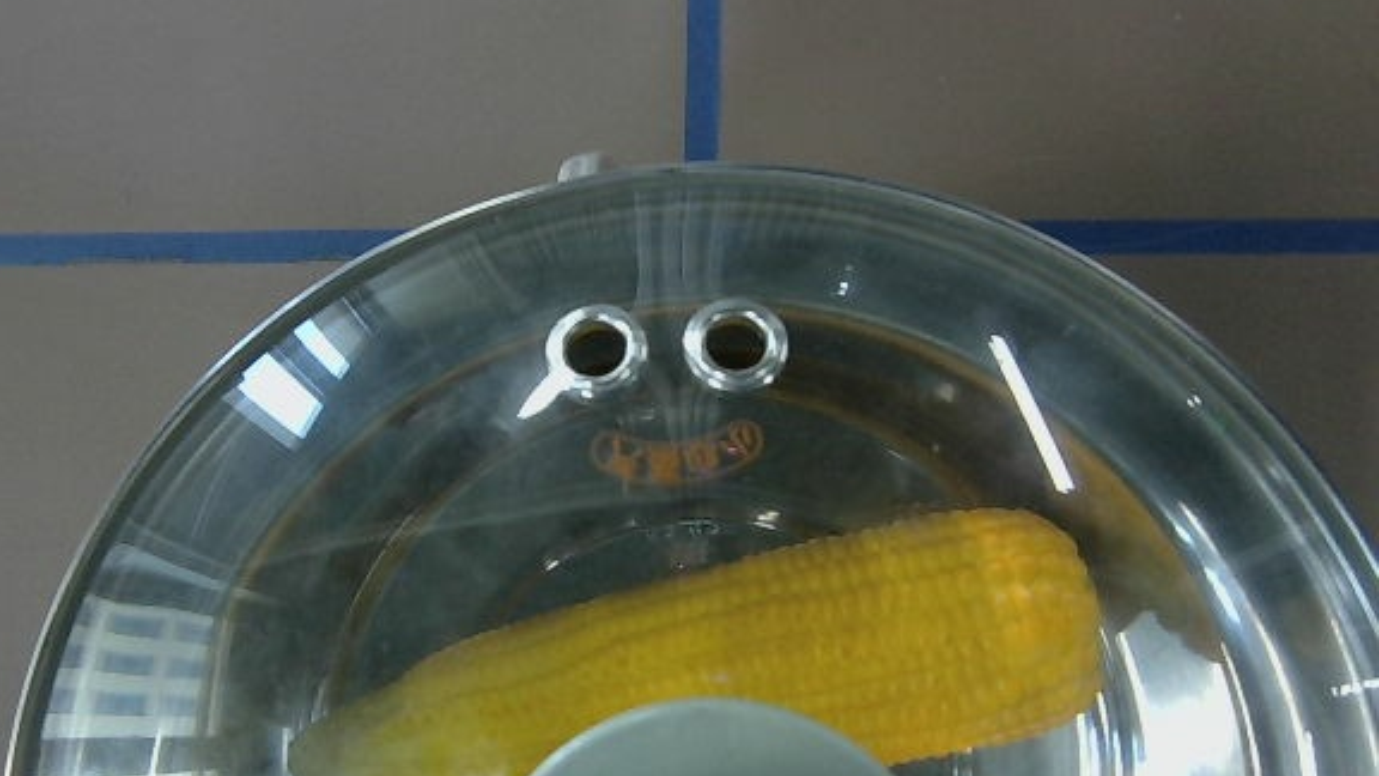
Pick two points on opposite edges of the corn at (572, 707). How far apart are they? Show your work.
Real span ~ 17.4 cm
Endpoints: (289, 764), (1094, 603)
Apparent span = sqrt((1094 - 289)**2 + (764 - 603)**2) = 821 px
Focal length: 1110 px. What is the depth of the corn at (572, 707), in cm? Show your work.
Distance = focal length * real span / apparent span = 1110 * 17.4 / 821 = 23.5 cm
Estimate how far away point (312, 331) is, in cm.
20.6
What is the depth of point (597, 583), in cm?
27.7
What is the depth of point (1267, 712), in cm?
20.9
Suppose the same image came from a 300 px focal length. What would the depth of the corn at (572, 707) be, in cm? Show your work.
Distance = focal length * real span / apparent span = 300 * 17.4 / 821 = 6.4 cm
